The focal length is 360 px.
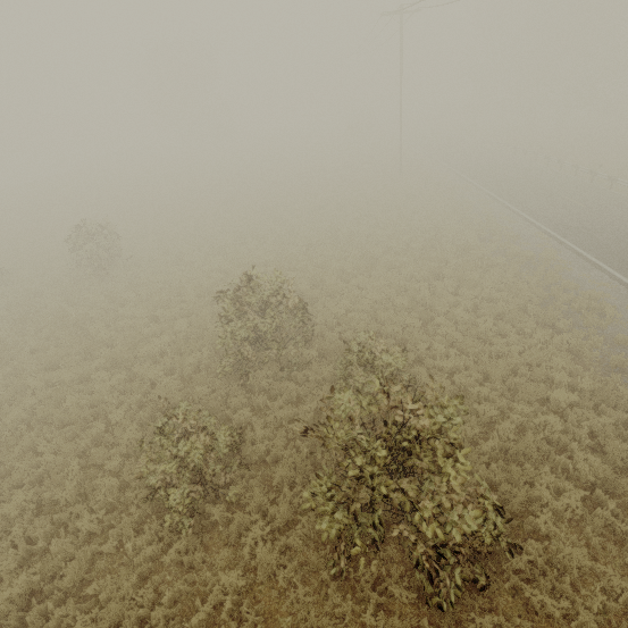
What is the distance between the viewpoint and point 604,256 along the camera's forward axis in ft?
51.0

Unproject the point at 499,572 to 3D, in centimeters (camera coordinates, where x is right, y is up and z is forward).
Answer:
(344, -477, 679)

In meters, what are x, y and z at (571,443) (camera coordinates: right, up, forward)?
(6.08, -3.03, 8.43)

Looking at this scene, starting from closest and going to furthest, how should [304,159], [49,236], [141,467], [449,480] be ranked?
1. [449,480]
2. [141,467]
3. [49,236]
4. [304,159]

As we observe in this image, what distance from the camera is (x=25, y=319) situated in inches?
632

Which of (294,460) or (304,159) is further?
(304,159)

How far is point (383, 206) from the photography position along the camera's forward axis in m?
24.5

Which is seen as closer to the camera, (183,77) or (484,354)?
(484,354)

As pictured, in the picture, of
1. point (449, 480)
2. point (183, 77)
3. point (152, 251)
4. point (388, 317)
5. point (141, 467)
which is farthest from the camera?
point (183, 77)

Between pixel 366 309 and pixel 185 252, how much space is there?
11.7m

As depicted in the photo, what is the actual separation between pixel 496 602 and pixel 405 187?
85.7 feet

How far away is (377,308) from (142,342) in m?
9.11

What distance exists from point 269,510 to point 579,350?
1026 cm

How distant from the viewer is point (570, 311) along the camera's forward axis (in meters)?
12.8

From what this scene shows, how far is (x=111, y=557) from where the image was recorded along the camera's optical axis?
7.92m

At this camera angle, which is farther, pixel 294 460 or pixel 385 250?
pixel 385 250

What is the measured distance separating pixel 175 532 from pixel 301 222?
1960cm

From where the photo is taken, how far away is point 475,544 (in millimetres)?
5949

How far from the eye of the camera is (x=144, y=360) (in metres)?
13.3

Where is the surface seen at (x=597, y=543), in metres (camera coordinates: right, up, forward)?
(5.34, -4.29, 6.79)

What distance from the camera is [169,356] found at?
43.1 ft
